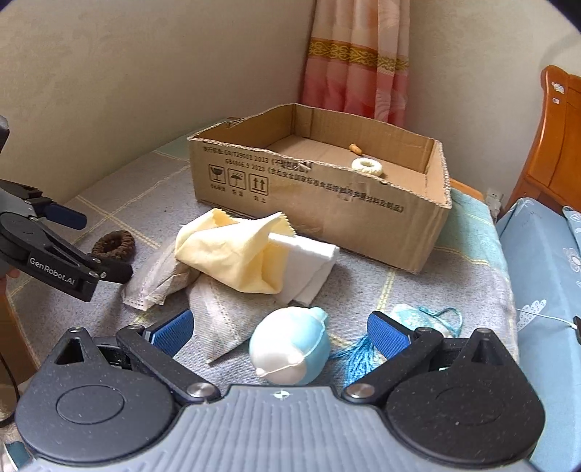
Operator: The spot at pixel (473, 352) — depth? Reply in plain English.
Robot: The spot at pixel (473, 352) sits about 2.6 inches away.
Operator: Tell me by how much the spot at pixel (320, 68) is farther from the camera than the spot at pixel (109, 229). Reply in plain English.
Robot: 18.3 inches more distance.
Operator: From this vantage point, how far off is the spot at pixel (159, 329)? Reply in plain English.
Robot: About 3.7 inches from the camera.
